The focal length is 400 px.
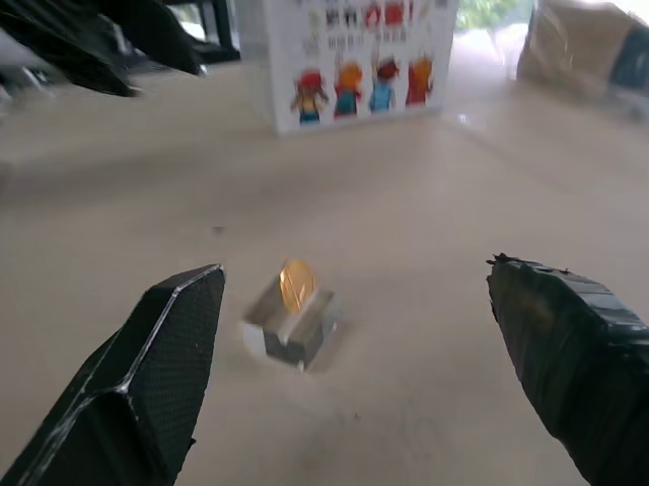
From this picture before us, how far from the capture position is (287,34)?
299 millimetres

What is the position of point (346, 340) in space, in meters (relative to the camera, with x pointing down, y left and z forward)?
(0.039, -0.011, 0.159)

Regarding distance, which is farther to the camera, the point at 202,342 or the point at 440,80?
the point at 440,80

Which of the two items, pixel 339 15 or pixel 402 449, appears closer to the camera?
pixel 402 449

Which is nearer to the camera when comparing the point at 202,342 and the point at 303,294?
the point at 202,342

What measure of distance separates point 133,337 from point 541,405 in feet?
0.250

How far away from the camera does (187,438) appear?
7.5cm

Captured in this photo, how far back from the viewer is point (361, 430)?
129 millimetres

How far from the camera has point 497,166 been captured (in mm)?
273

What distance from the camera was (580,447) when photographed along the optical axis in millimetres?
68

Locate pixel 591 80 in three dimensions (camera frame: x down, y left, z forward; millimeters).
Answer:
(-159, -266, 387)

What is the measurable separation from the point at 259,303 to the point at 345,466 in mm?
72

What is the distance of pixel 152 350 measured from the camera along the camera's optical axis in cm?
6.4

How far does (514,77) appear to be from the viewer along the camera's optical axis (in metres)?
0.432

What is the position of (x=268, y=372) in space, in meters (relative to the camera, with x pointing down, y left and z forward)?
(0.049, 0.019, 0.150)

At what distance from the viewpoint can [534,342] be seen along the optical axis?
79 mm

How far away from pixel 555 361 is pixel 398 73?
309 millimetres

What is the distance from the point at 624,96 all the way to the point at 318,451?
41.8 centimetres

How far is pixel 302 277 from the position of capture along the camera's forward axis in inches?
6.84

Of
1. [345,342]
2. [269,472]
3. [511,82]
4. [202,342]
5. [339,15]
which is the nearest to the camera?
[202,342]

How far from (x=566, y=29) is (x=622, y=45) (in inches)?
2.59

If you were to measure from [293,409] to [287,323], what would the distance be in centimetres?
3.4

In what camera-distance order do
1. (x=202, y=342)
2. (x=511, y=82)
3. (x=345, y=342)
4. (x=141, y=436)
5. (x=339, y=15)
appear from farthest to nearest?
(x=511, y=82) → (x=339, y=15) → (x=345, y=342) → (x=202, y=342) → (x=141, y=436)
